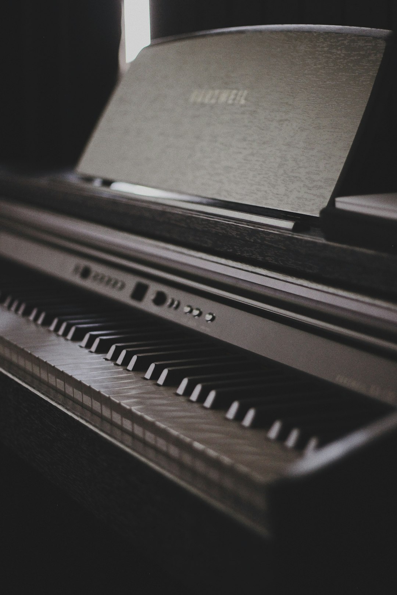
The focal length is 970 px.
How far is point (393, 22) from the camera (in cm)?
88.4
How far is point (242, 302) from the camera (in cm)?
78.0
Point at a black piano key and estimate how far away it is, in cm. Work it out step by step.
Pixel: (299, 409)
Endpoints: (243, 420), (357, 403)
Span in the image = √((357 − 243)² + (420 − 403)²) = 115 px
Physical span ≈ 8.0 cm
Distance from the camera = focal length × physical span / span in the image = 970 × 8.0 / 115 = 67.5 cm
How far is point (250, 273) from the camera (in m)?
0.77
